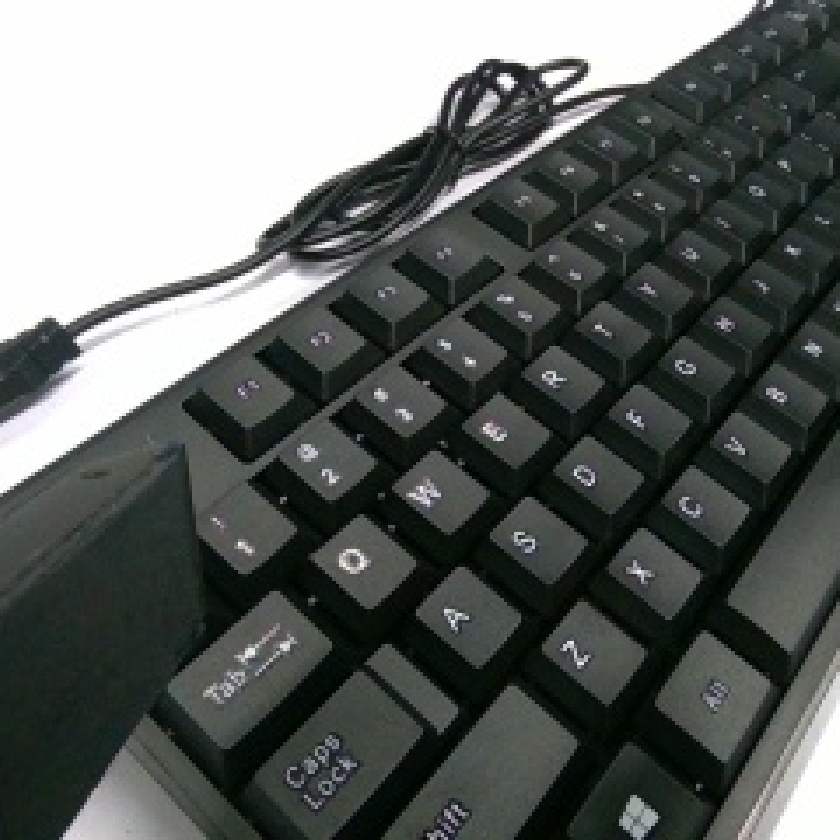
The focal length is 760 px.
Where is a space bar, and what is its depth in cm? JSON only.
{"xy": [785, 589], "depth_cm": 13.6}
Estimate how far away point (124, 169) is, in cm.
20.9
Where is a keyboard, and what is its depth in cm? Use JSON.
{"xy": [568, 449], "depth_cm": 15.2}
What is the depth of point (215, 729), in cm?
10.7
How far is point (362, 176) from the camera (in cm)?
20.7
